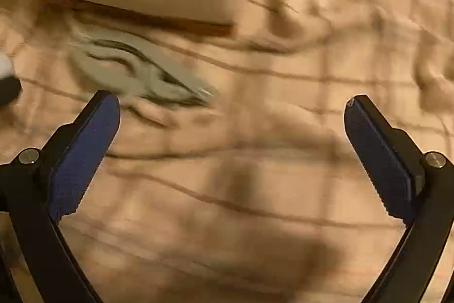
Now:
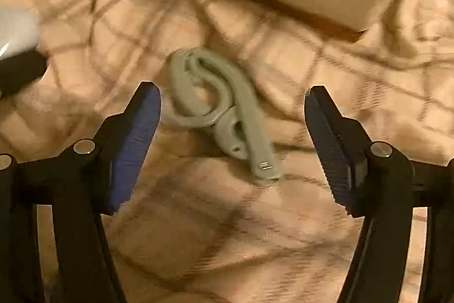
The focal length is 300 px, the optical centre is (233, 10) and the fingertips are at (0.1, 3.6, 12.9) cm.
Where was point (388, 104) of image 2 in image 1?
[274, 95]
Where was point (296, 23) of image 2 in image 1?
[163, 31]
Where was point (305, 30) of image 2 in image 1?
[174, 36]
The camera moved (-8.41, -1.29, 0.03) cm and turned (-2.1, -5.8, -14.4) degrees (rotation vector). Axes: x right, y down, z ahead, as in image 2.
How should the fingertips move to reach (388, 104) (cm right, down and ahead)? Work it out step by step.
In image 1: (274, 95)
Lens distortion: too large to triangulate
Estimated depth: about 20.1 cm
Right of the camera: about 12.0 cm
Down from the camera: about 7.3 cm
From the fingertips = (right, down, depth) - fingertips = (12.0, 7.3, 20.1) - (0.1, 3.6, 12.9) = (11.9, 3.7, 7.2) cm
Would closing now pinch that exact spot? no
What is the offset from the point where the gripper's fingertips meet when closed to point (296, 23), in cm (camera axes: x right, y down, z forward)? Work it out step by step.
In image 1: (163, 31)
Lens distortion: small
With the camera's turn undone = (163, 31) rotated by (2.1, 5.8, 14.4) degrees = (193, 6)
Parallax in x = 193 - 296 = -103 px
Pixels from centre = 193 - 233 = -40 px
Depth = (focal length * move right - pixels from centre * move ahead) / parallax = (300 * (-8.41) - (-40) * 0.03) / (-103) = (-2523 - (-1.2)) / (-103) = -2521.8 / (-103) = 24.5 cm
Right of the camera = (x - centre x) * depth / focal length = (296 - 233) * 24.5 / 300 = 5.1 cm
Down from the camera = (y - centre y) * depth / focal length = (23 - 10) * 24.5 / 300 = 1.1 cm
From the fingertips = (right, down, depth) - fingertips = (5.1, 1.1, 24.5) - (0.1, 3.6, 12.9) = (5.0, -2.5, 11.6) cm
Would closing now pinch that exact spot? no
